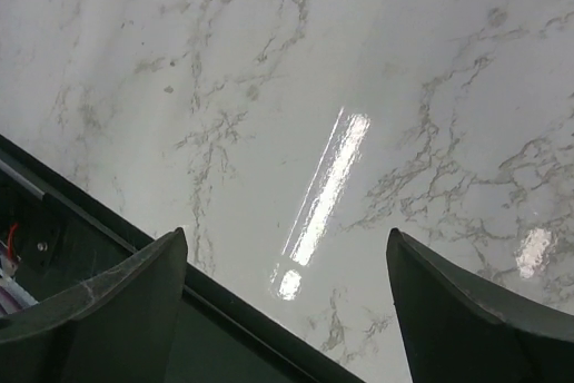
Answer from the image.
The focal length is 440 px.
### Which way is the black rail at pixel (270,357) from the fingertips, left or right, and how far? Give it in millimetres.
Close to 15 millimetres to the left.

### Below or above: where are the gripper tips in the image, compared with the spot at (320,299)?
The gripper tips appear above the spot at (320,299) in the image.

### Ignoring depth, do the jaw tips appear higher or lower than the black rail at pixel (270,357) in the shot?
In the shot, the jaw tips appear higher than the black rail at pixel (270,357).

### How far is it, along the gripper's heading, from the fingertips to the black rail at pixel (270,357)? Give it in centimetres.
Close to 4.6 centimetres.

